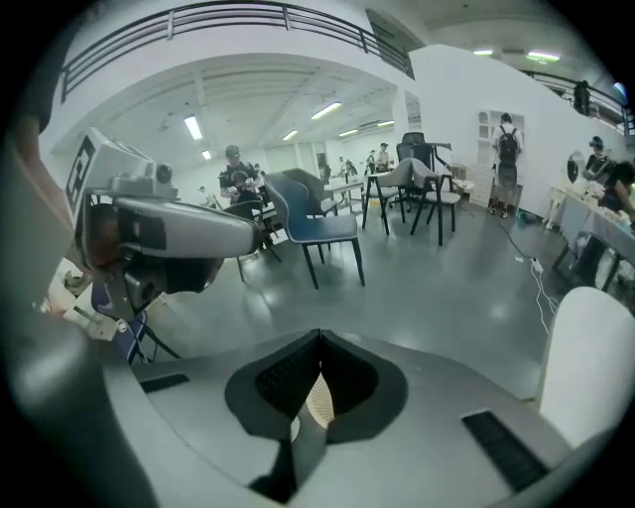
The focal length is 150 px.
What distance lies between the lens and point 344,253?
4.959 ft

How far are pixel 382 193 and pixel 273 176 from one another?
1.193 metres

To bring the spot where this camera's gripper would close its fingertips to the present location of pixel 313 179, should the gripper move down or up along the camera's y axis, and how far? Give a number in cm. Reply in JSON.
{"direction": "up", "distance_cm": 66.1}

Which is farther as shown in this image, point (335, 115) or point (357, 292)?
point (335, 115)

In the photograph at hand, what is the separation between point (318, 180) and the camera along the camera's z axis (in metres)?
1.149

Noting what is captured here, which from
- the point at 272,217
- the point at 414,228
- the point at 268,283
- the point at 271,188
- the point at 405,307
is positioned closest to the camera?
the point at 271,188

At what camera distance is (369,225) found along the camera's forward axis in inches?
77.37

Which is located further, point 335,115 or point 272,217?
point 335,115

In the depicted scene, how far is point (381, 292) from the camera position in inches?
39.71

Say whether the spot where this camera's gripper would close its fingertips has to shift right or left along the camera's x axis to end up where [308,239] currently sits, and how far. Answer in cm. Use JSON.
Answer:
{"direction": "left", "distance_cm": 7.2}

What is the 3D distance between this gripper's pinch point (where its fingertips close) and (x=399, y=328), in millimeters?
875

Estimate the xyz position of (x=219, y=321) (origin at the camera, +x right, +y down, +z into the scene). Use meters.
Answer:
(-0.816, 0.540, 1.014)

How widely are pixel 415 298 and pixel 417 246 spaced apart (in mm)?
695

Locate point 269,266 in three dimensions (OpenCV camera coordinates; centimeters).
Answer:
(-55.9, 12.5, 156.6)

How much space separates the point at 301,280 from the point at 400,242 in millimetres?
1093

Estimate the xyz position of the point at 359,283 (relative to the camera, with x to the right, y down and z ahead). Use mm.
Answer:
(297, 219, 1126)

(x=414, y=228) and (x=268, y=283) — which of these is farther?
(x=414, y=228)

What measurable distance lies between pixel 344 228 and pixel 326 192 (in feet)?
5.003

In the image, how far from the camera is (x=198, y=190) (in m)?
4.094

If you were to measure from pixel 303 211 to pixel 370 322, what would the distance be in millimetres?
948

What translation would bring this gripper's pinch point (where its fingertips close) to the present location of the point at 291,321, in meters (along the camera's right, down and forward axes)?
(-0.193, 0.395, 0.835)

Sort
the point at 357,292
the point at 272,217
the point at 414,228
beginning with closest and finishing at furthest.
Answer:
the point at 357,292, the point at 414,228, the point at 272,217

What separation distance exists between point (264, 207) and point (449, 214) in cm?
271.9

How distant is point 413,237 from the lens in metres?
1.518

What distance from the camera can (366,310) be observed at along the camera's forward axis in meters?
0.912

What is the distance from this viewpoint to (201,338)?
88.7 centimetres

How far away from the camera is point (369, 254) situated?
4.638ft
